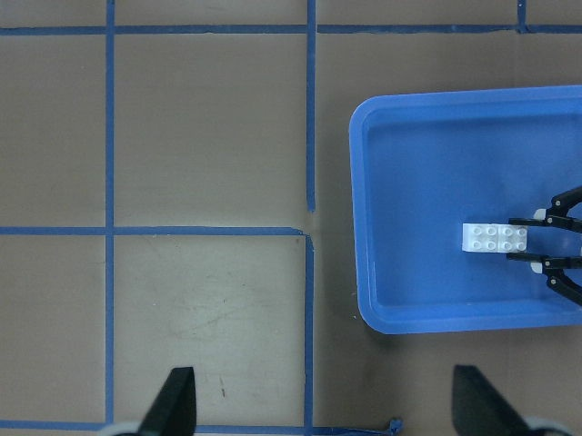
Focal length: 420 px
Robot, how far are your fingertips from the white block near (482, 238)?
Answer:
approx. 37.9cm
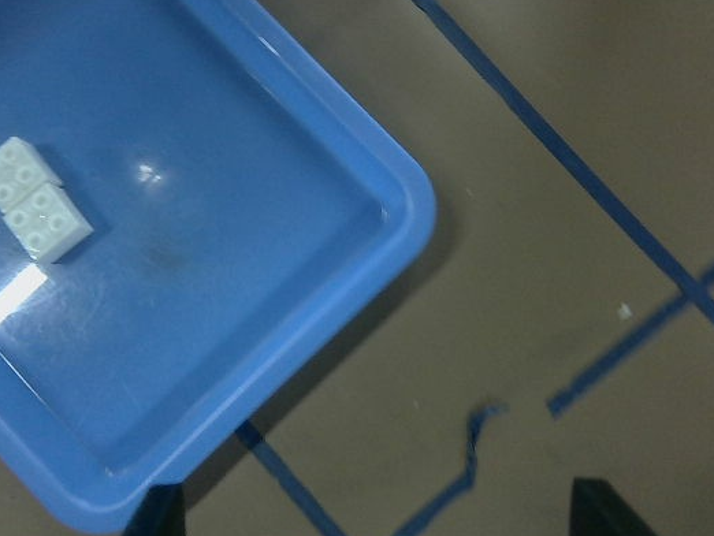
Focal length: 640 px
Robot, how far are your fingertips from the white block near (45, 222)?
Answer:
approx. 26.8cm
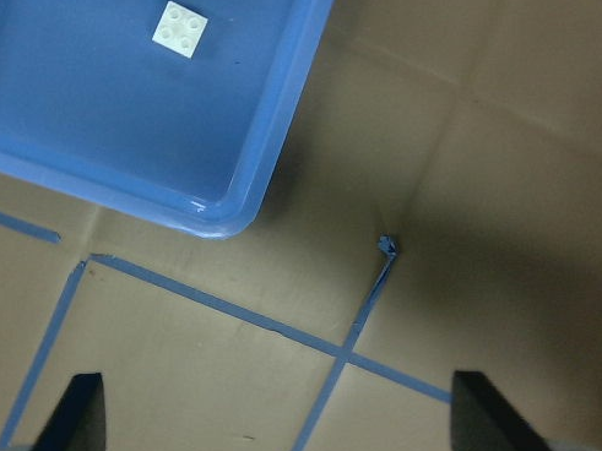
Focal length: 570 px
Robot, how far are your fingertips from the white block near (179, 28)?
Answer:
approx. 32.1cm
